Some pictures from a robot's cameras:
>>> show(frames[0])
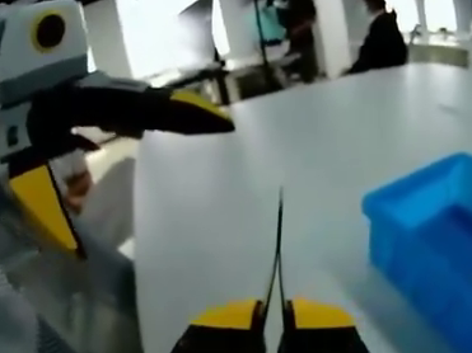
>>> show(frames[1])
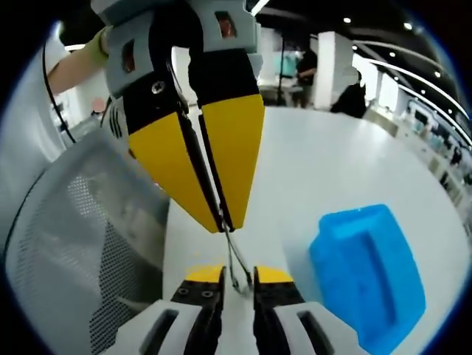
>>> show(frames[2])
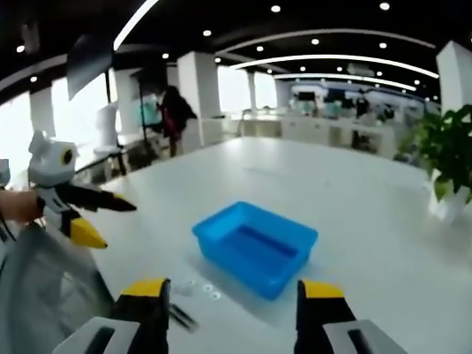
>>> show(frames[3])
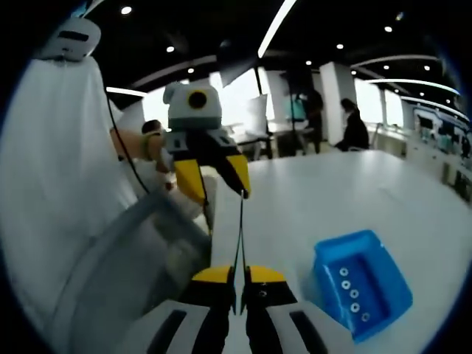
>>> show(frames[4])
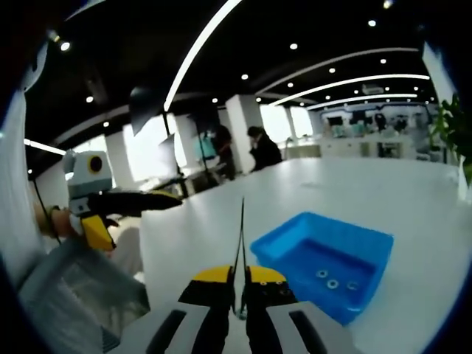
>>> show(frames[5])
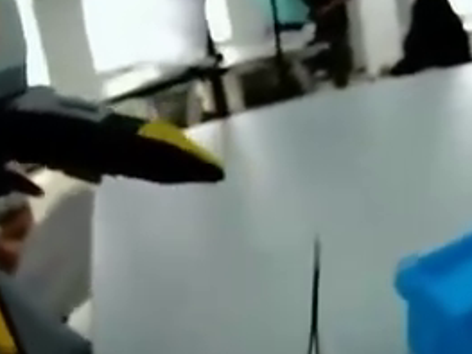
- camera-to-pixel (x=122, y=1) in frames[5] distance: 145.5 in
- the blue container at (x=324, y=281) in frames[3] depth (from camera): 6.6 in
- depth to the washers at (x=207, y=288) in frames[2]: 9.2 in
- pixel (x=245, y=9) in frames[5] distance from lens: 157.5 in
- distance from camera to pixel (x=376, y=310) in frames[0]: 5.5 in
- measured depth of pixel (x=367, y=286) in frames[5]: 9.4 in
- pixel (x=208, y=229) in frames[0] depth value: 10.6 in
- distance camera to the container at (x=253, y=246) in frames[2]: 12.2 in
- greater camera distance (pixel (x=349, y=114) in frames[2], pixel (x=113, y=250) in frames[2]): pixel (x=349, y=114) in frames[2]
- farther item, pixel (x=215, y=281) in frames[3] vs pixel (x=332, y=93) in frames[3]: pixel (x=332, y=93) in frames[3]
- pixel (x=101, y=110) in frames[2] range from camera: 29.5 in
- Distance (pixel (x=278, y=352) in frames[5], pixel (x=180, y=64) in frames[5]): 32.4 in
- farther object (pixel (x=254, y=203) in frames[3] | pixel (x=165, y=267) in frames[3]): pixel (x=254, y=203) in frames[3]
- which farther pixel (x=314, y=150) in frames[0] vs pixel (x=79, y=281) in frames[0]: pixel (x=314, y=150) in frames[0]
